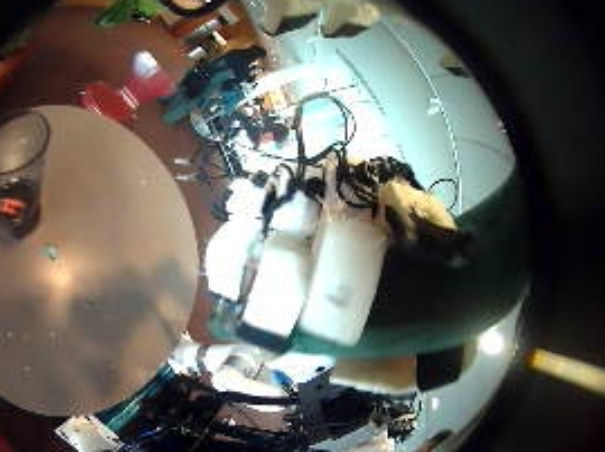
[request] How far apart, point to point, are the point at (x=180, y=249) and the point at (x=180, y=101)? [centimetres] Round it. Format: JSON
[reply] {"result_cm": 235}
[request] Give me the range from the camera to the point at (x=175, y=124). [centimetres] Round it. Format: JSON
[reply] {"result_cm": 177}
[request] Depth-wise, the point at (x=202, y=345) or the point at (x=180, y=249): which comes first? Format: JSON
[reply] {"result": "point at (x=202, y=345)"}
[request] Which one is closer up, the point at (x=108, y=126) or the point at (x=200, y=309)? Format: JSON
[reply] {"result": "point at (x=108, y=126)"}
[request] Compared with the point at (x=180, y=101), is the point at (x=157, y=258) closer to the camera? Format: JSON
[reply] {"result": true}
